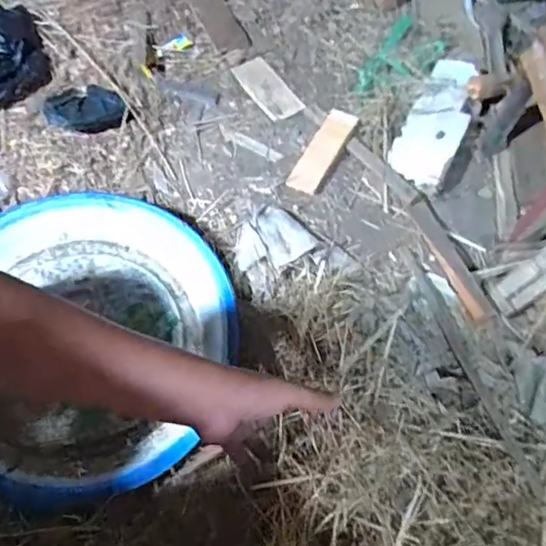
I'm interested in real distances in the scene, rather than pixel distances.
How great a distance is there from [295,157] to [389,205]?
0.518ft

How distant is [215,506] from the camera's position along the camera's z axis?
597 mm

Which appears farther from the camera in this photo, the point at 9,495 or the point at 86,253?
the point at 86,253

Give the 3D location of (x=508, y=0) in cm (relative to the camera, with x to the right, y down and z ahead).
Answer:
(43.1, -49.5, 105.2)

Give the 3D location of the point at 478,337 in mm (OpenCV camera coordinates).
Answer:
(270, 86, 717)

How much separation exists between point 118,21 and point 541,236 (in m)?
0.73

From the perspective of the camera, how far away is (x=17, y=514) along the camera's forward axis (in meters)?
0.58

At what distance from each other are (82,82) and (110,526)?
0.65 m

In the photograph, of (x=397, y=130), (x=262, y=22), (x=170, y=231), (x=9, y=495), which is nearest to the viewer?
(x=9, y=495)

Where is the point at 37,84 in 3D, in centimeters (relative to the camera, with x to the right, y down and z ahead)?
(-35.7, -28.4, 85.9)

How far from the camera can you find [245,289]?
2.411ft

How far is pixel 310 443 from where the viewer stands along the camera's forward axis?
573 mm

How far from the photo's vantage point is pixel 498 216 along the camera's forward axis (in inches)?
33.83

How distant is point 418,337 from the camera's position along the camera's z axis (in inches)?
27.77

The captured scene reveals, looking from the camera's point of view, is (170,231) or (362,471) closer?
(362,471)

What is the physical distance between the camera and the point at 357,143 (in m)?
0.85

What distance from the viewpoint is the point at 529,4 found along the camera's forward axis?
3.382ft

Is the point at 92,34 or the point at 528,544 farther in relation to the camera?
the point at 92,34

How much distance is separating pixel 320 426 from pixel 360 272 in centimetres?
26.2

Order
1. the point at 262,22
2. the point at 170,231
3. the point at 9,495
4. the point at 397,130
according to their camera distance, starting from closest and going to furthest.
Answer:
the point at 9,495, the point at 170,231, the point at 397,130, the point at 262,22

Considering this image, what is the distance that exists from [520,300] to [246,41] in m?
0.61

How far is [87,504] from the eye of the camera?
58.5 cm

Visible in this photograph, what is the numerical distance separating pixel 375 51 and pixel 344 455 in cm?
68.0
